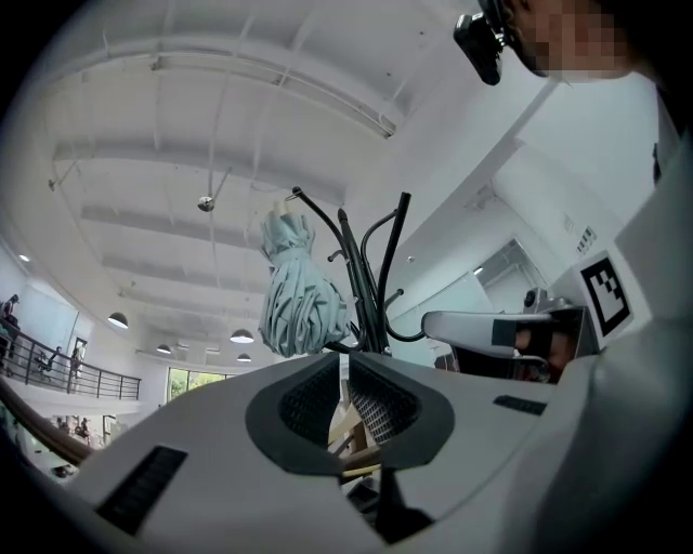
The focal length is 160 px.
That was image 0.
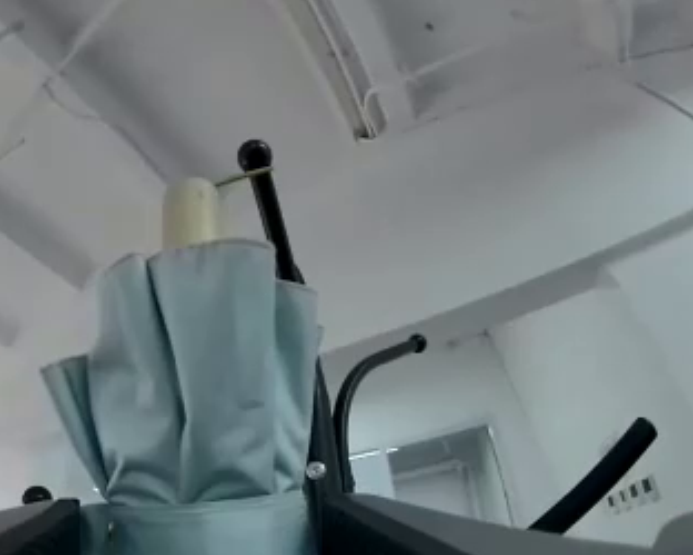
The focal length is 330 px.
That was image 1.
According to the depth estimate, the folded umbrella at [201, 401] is six centimetres from the camera.
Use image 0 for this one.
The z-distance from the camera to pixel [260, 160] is one hundred seventy centimetres.
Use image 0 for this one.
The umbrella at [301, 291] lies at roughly eighteen centimetres from the camera.
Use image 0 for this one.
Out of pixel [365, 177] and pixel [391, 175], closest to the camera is pixel [391, 175].
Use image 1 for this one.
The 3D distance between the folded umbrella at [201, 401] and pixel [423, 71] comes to two hundred sixteen centimetres.
